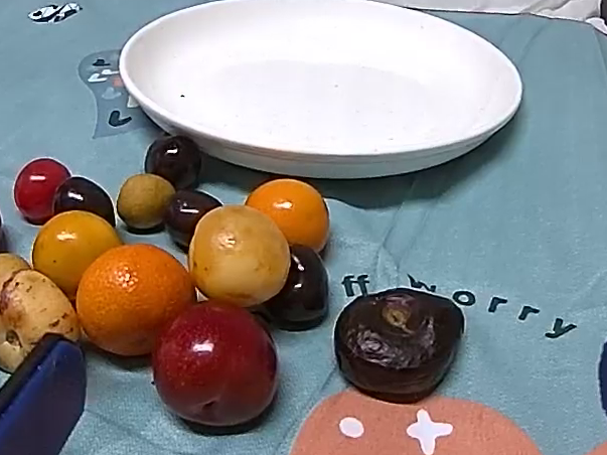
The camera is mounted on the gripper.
Q1. The dark wrinkled fruit located at x=401, y=335 stays put; to reach it, must the white plate located at x=283, y=86 move farther from the camera or closer to it?
A1. Closer.

Q2. What horizontal direction, left or right, takes the white plate located at x=283, y=86 to the dark wrinkled fruit located at x=401, y=335 in this picture?
A2. Right.

Q3. Is the dark wrinkled fruit located at x=401, y=335 wider than 100 millimeters across? Answer yes or no.
A3. No.

Q4. If the robot picked up the dark wrinkled fruit located at x=401, y=335, which way would it have to carry it in the image to reach the white plate located at x=283, y=86, down or up?
A4. Up.

